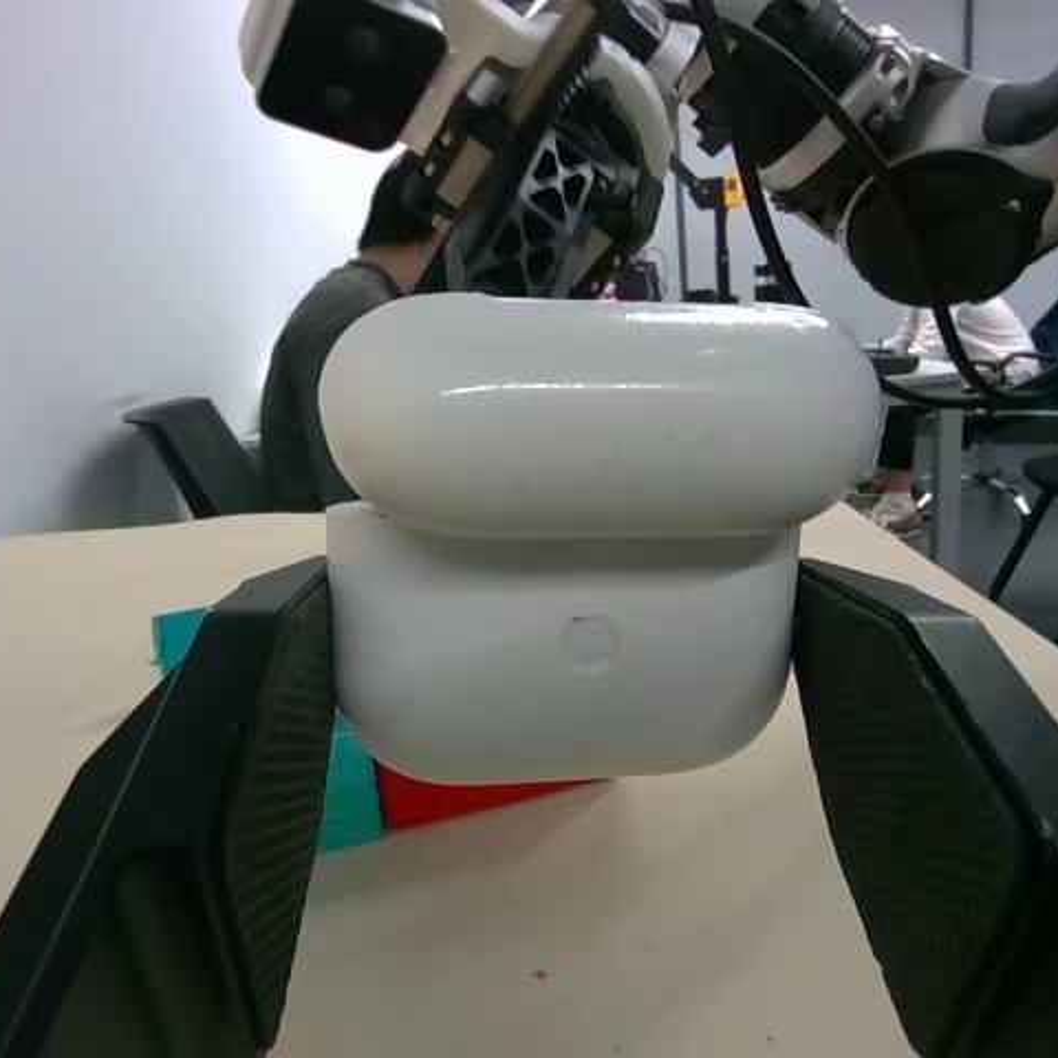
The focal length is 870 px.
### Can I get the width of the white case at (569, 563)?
1.9 in

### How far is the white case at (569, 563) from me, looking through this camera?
3.4 in

